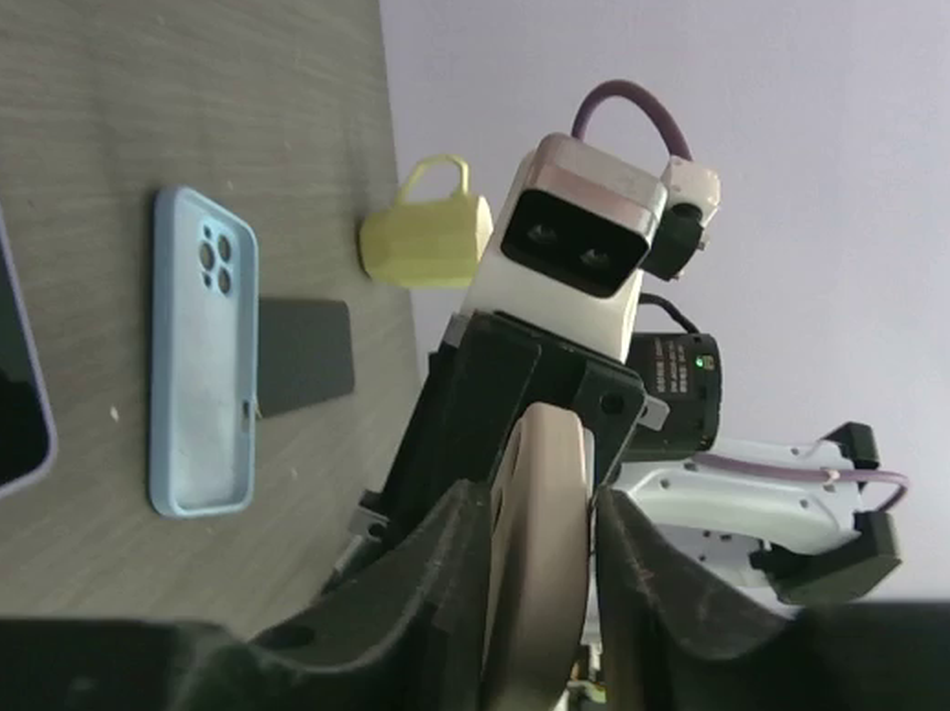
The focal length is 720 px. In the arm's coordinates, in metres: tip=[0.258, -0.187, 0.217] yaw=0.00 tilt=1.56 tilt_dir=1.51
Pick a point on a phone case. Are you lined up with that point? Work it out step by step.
Phone case: at (208, 251)
Spot straight below the gripper: left of the picture
Offset right in the picture ~ 0.119 m
Offset up in the picture ~ 0.235 m
Picture right, in the arm's axes = (cos(yaw), sin(yaw)) = (cos(0.00), sin(0.00)) = (1.000, 0.000)
Picture up, in the arm's axes = (-sin(yaw), cos(yaw)) = (0.000, 1.000)
Move = offset right * picture right + offset up * picture up = 0.119 * (1.000, 0.000) + 0.235 * (0.000, 1.000) = (0.119, 0.235) m
Goal = tip + move = (0.258, -0.187) + (0.119, 0.235) = (0.377, 0.048) m
Length of the move = sqrt(0.119**2 + 0.235**2) = 0.263 m
Lined up (within 0.02 m)? 0.263 >= 0.02, so no
